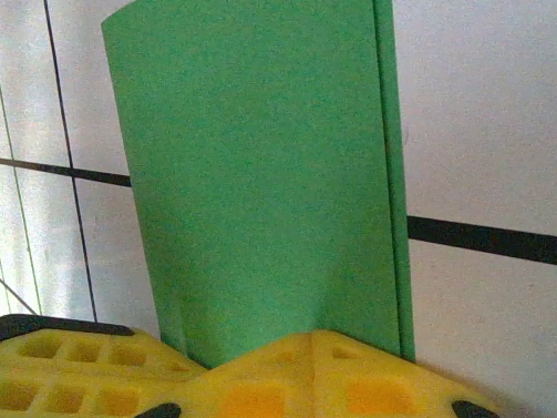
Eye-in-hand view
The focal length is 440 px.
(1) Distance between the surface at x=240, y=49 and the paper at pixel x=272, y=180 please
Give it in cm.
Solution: 2.5 cm
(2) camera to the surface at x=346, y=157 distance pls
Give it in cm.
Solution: 6.9 cm
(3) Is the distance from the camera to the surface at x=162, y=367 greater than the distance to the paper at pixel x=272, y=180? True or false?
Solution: True
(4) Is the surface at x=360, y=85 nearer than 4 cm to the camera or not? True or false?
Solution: False
